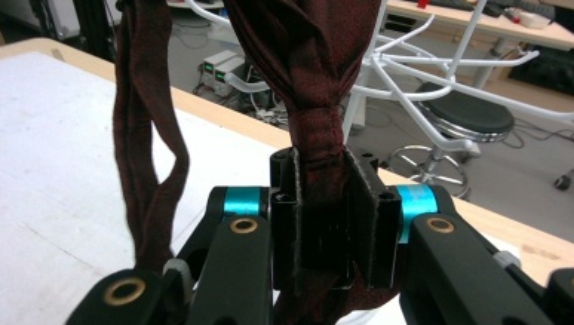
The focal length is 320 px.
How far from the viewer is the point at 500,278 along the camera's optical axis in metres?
0.054

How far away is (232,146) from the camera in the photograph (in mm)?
429

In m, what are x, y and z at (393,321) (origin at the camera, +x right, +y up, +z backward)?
(0.090, -0.134, -0.270)

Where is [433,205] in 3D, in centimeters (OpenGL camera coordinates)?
(3.7, -1.1, -8.0)

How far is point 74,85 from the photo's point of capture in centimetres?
49.2

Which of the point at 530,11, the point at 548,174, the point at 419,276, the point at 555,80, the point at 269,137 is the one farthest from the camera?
the point at 555,80

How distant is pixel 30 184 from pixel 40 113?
5.68 inches

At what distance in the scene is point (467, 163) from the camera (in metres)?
1.664

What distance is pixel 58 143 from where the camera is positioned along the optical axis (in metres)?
0.390

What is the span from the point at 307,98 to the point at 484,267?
0.061 metres

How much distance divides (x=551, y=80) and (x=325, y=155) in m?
2.817

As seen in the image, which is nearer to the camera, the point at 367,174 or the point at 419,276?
the point at 419,276

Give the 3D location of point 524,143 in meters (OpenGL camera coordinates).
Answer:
(1.405, 0.114, -1.893)

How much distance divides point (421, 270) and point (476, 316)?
0.061ft

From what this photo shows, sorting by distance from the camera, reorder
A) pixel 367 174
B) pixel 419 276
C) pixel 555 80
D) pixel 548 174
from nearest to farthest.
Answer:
1. pixel 419 276
2. pixel 367 174
3. pixel 548 174
4. pixel 555 80

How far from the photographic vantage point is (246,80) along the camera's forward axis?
66.02 inches

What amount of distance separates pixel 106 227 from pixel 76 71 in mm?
344

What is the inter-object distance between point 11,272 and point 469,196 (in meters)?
1.604

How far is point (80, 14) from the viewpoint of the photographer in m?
1.155

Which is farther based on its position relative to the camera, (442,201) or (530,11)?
(530,11)

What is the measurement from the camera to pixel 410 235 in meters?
0.071

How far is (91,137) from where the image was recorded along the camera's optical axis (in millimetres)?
405

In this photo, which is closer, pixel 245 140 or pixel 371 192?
pixel 371 192
